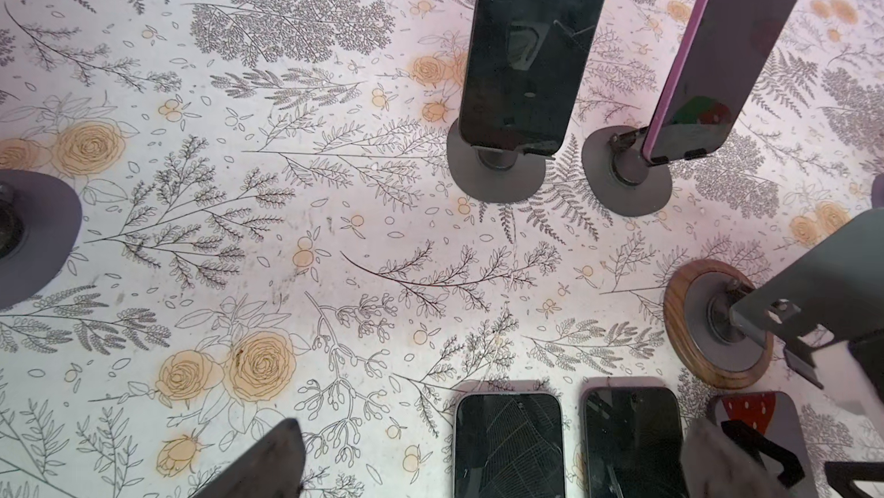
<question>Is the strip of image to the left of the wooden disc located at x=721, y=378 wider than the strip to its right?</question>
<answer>Yes</answer>
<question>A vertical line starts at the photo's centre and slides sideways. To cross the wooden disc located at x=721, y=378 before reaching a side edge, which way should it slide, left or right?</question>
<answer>Right</answer>
